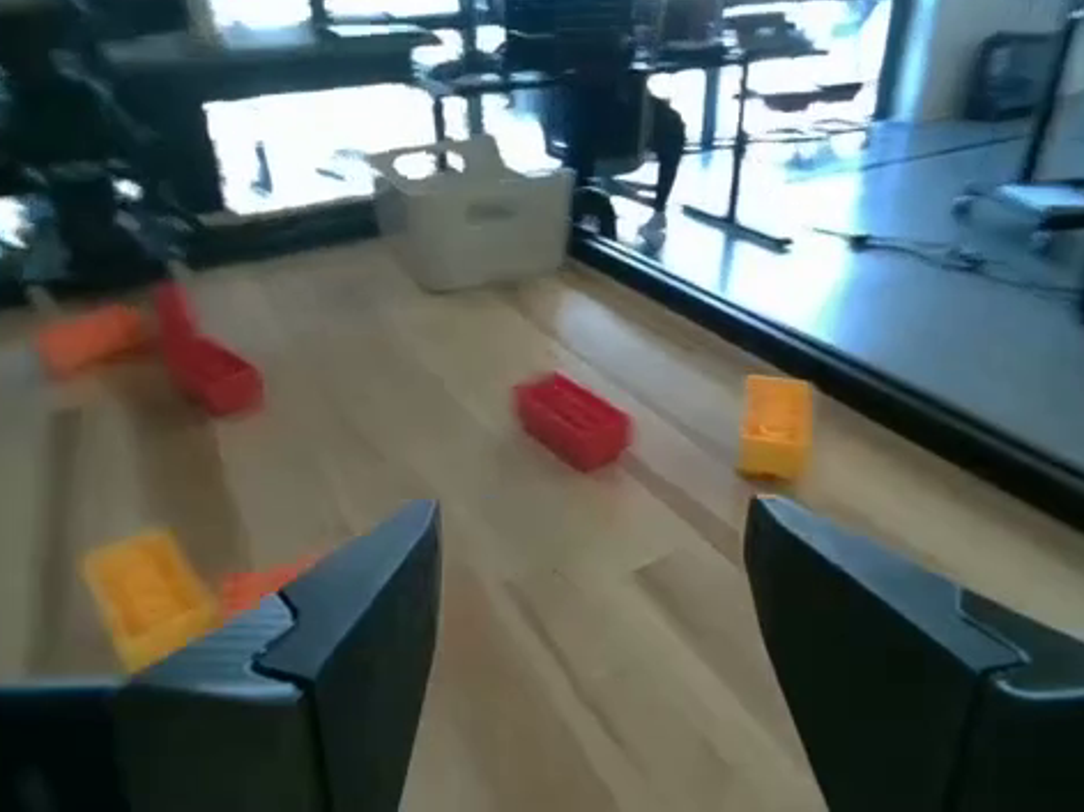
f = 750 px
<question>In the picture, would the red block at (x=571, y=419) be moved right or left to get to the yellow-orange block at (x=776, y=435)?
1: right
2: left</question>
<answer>1: right</answer>
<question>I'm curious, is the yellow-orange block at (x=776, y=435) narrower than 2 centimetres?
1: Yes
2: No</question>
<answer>2: No</answer>
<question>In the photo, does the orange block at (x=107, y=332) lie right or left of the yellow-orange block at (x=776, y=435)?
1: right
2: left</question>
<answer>2: left</answer>
